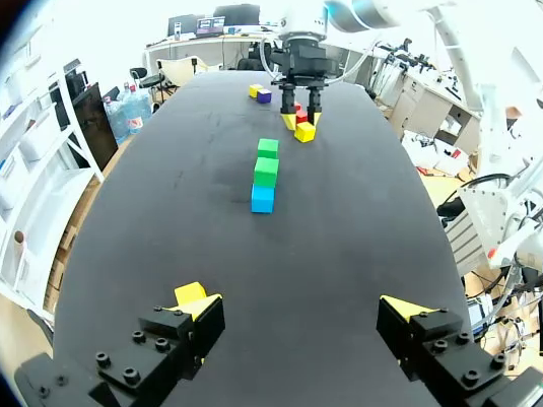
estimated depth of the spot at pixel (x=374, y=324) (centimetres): 21.4
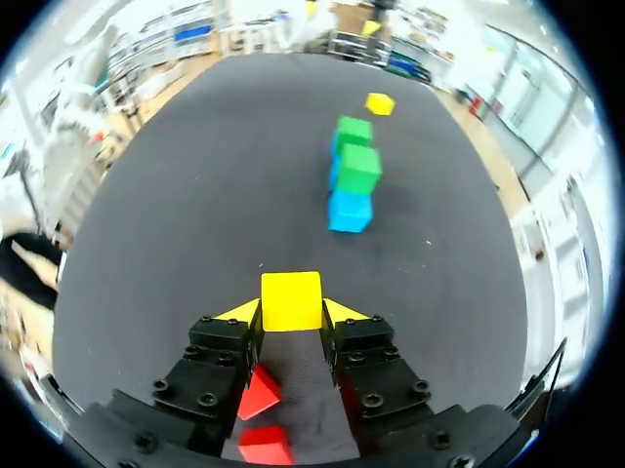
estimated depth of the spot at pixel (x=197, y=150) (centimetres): 22.9
